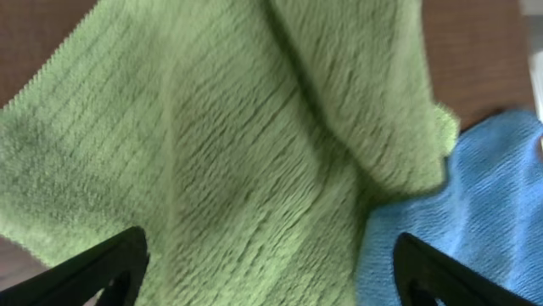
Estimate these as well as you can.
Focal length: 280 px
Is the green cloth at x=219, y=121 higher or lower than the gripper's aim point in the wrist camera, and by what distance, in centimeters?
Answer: 2.6cm up.
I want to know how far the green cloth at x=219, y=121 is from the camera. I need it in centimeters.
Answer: 14.3cm.
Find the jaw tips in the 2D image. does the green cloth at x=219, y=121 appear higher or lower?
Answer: Higher.
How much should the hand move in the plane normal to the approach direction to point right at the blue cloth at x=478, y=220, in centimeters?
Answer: 12.5cm right, 3.4cm down.
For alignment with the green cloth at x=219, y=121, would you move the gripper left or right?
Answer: Left.
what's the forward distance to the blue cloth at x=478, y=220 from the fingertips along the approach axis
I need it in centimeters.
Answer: 6.0cm.
